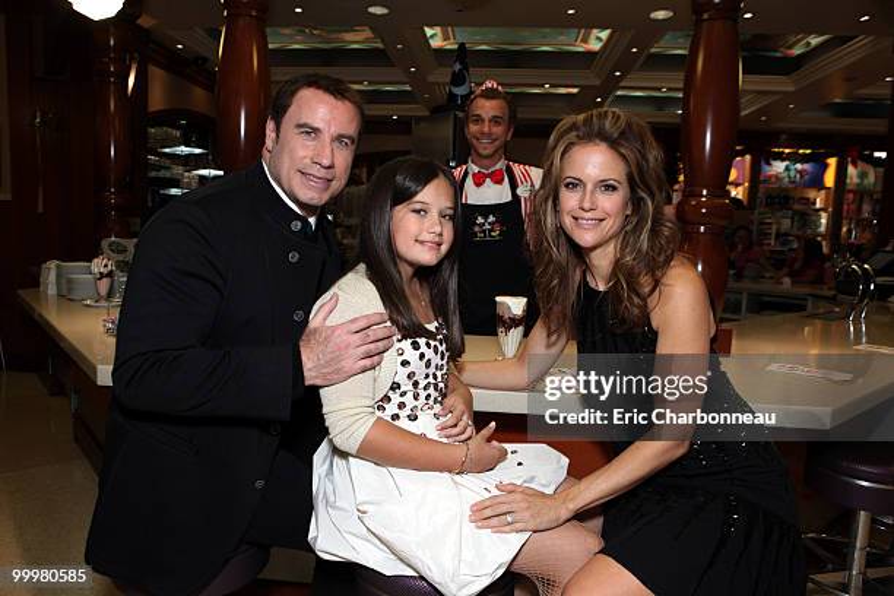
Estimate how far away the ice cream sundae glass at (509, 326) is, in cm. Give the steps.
Edges: (511, 296), (511, 357)
Real size ≈ 18.6 cm
Apparent size = 357 - 296 = 61 px
Focal length ≈ 690 px
Depth = focal length * real size / apparent size = 690 * 18.6 / 61 = 210.4 cm
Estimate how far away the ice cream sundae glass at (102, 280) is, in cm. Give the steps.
Edges: (99, 254), (107, 300)
Real size ≈ 23.7 cm
Apparent size = sqrt((107 - 99)^2 + (300 - 254)^2) = 47 px
Depth = focal length * real size / apparent size = 690 * 23.7 / 47 = 347.9 cm
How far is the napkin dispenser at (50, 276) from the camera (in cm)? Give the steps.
Edges: (50, 260), (49, 296)
Real size ≈ 20.6 cm
Apparent size = sqrt((50 - 49)^2 + (296 - 260)^2) = 36 px
Depth = focal length * real size / apparent size = 690 * 20.6 / 36 = 394.8 cm
